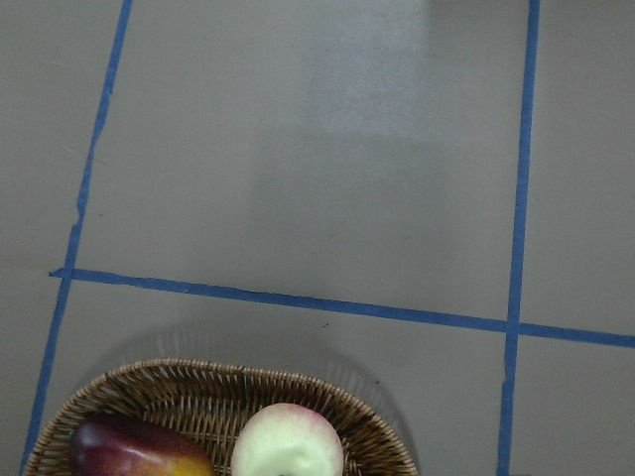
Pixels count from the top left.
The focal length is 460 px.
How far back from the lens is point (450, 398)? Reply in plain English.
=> From where the picture was taken, point (450, 398) is about 389 mm away.
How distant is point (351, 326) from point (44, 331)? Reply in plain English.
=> The real-world distance between point (44, 331) and point (351, 326) is approximately 278 mm.
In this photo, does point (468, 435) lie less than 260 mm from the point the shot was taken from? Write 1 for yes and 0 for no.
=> 0
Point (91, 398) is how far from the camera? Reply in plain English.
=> The camera sees point (91, 398) at a depth of 364 mm.
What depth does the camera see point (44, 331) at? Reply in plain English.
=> Point (44, 331) has a depth from the camera of 415 mm.
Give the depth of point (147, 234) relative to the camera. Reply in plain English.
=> Relative to the camera, point (147, 234) sits at a depth of 424 mm.
